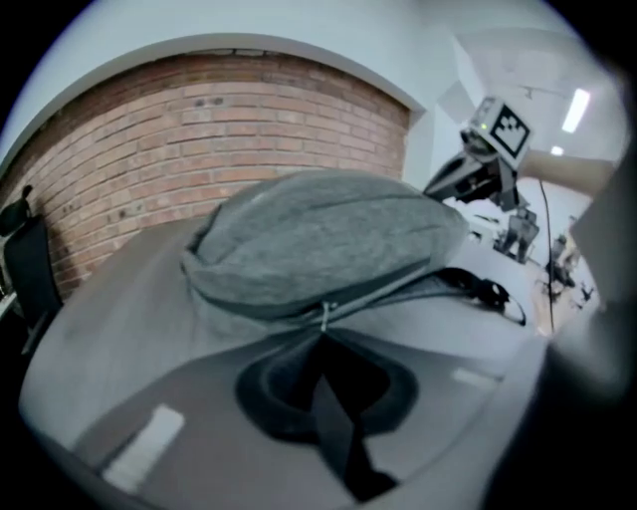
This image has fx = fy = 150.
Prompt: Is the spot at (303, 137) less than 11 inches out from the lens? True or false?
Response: False

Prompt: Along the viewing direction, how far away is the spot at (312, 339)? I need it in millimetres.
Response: Approximately 92 millimetres

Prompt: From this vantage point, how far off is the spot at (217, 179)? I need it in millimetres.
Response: Approximately 463 millimetres

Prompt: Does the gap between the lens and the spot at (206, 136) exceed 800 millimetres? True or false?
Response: False

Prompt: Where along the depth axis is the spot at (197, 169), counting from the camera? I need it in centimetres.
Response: Approximately 41.2 centimetres

